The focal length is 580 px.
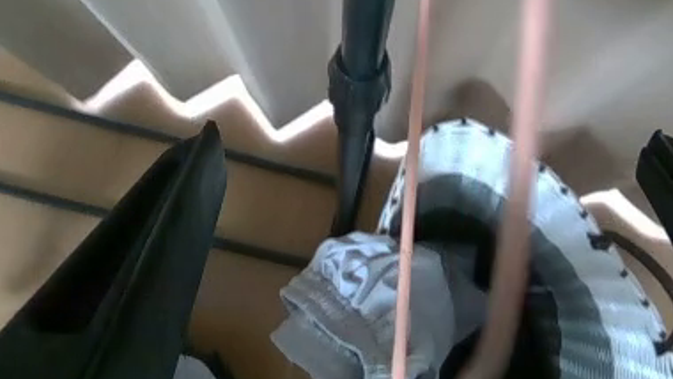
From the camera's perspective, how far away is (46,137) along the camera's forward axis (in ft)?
3.724

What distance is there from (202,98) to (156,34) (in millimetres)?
300

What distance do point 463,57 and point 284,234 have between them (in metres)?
0.576

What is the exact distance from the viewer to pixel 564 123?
69.5 cm

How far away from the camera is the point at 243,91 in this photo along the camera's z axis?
1138 millimetres

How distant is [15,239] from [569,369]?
99.5 cm

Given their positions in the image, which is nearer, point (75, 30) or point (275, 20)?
point (275, 20)

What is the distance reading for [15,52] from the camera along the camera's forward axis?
2.879ft

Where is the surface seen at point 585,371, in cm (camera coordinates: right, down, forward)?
(36.4, 26.5, 80.5)

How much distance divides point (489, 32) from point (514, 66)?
7.4 cm

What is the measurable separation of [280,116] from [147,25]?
29.7 centimetres

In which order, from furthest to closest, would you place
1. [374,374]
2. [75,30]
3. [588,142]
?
[75,30]
[588,142]
[374,374]

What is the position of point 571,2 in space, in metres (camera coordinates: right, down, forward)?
(0.192, -0.153, 0.446)

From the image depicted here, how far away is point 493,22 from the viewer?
1.746ft

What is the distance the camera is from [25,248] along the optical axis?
3.634 ft

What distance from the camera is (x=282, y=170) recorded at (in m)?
1.117

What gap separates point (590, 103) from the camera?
0.616 metres

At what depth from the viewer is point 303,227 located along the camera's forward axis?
1106mm

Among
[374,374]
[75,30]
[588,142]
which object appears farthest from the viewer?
[75,30]

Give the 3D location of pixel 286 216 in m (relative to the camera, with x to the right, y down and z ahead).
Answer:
(-0.092, 0.051, 1.110)

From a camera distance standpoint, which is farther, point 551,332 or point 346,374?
point 551,332

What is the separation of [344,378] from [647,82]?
0.419 metres

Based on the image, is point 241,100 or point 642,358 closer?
point 642,358
